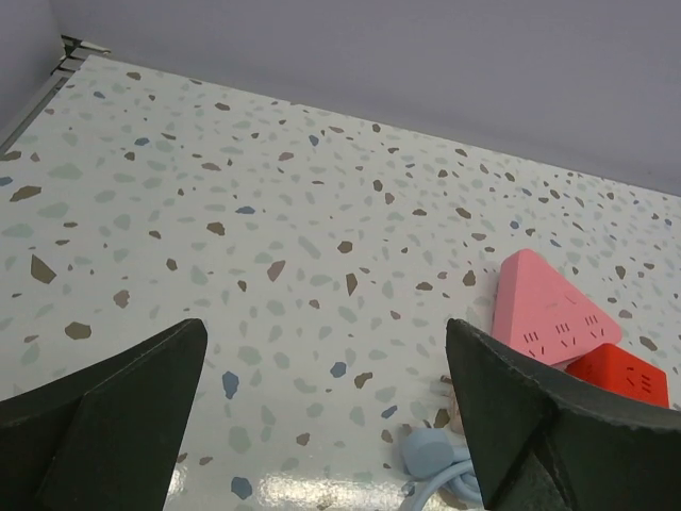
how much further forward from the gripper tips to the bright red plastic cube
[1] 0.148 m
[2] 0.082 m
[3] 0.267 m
2
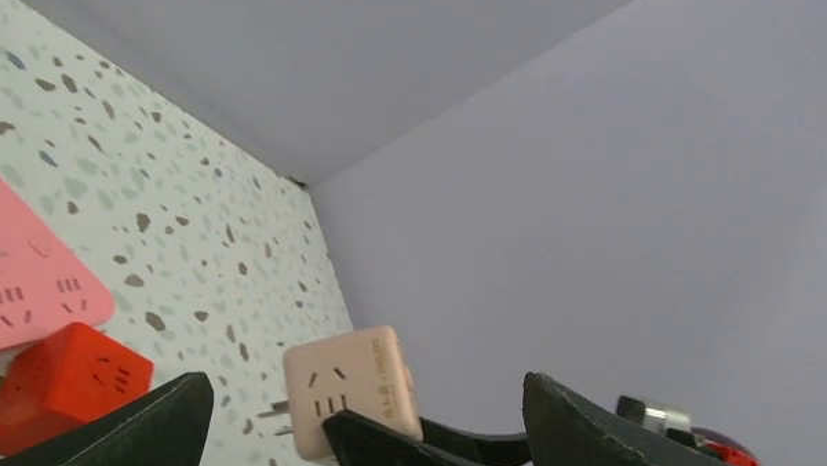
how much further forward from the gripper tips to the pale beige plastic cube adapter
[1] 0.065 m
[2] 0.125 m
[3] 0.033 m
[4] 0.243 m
1
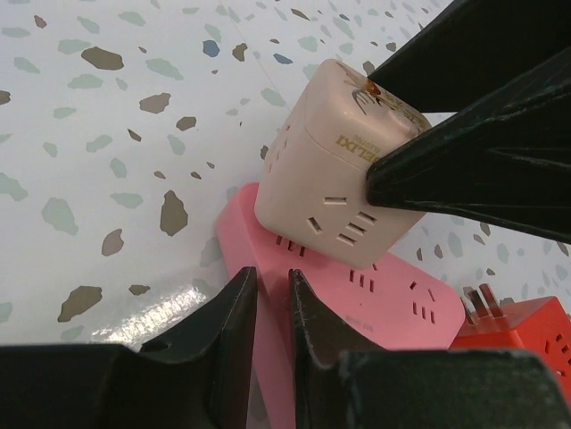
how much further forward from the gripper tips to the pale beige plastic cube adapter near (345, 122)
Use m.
0.011 m
